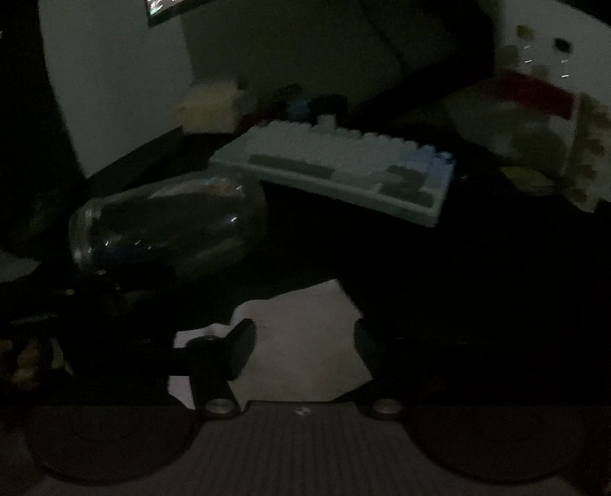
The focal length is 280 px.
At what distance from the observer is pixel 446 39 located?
32.5 centimetres

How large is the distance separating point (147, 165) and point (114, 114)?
68.3 cm

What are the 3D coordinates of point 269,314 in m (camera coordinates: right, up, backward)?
(-0.022, -0.041, -0.189)

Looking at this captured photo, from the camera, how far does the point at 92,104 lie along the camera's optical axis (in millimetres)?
773

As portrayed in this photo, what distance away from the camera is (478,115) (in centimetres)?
38.7

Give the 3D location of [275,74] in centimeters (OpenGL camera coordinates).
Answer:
(-6.2, 40.4, -54.5)

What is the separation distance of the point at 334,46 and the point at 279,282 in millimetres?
485

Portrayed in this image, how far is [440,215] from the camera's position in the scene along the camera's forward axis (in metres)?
0.264

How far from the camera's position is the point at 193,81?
669mm

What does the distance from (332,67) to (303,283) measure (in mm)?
475

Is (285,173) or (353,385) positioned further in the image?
(285,173)

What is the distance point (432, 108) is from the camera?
1.383ft

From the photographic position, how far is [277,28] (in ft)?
1.514

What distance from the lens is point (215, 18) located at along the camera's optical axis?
0.496 meters

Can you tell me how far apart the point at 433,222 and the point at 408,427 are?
0.236m

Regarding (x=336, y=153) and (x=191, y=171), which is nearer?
(x=336, y=153)

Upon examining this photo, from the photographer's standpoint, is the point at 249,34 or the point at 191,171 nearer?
the point at 191,171
